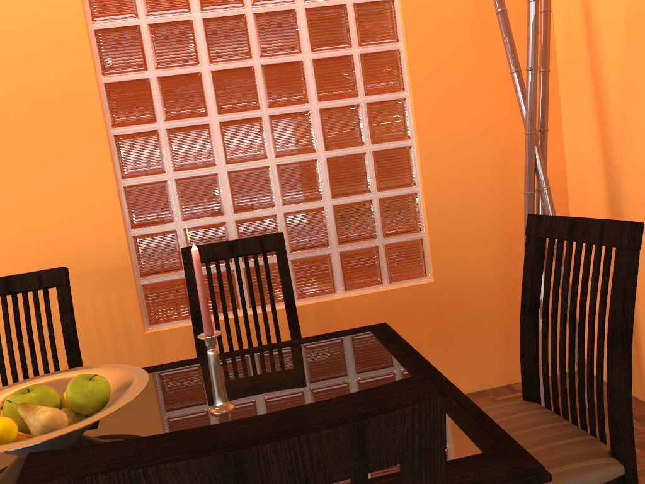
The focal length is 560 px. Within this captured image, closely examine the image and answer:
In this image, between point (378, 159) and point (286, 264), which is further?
point (378, 159)

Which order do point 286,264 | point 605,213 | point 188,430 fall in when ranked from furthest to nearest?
point 605,213 > point 286,264 > point 188,430

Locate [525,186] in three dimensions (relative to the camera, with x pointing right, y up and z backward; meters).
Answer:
(0.68, 0.18, -1.87)

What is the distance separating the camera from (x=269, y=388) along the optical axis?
102 cm

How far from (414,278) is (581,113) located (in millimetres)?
853

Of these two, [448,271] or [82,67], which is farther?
[448,271]

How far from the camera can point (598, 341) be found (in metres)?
1.00

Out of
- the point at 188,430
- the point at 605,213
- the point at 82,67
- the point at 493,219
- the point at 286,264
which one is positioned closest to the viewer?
the point at 188,430

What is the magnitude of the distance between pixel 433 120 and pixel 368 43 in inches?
14.3

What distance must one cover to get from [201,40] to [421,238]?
107 centimetres

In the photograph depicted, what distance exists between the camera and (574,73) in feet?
6.67

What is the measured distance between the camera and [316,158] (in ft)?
6.65

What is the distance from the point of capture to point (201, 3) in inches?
75.2

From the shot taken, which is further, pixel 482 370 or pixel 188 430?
pixel 482 370

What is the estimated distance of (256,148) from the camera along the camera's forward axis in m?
2.00

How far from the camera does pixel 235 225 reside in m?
2.01

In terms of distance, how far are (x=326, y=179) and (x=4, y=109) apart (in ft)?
3.62

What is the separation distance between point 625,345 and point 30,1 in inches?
76.8

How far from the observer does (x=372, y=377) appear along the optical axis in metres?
1.00

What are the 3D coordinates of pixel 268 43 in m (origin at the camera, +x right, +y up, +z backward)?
(-0.19, 0.70, -1.96)

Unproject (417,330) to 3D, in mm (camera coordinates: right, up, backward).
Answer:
(368, -341, -2151)

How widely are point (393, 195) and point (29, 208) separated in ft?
4.18

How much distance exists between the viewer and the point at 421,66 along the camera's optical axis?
80.5 inches
